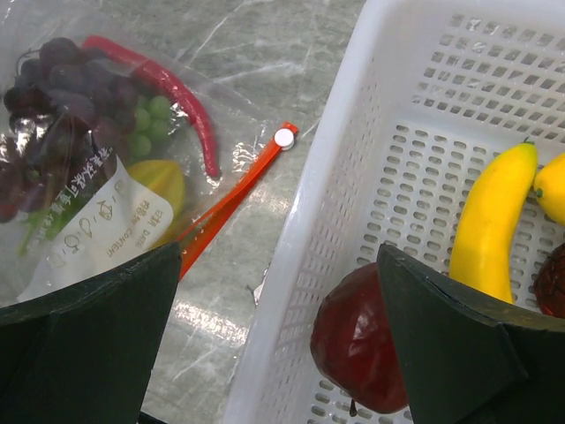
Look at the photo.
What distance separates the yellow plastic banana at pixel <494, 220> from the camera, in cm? Roughly 23.1 cm.
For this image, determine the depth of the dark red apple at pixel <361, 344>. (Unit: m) Roughly 0.191 m.
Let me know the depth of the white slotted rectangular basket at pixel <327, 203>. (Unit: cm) Roughly 19.1 cm.
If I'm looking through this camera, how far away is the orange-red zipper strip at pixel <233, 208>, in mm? Roughly 287 mm.
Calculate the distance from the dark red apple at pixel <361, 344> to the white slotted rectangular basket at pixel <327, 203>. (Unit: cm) Roughly 8.0 cm.
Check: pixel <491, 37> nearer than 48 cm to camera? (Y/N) Y.
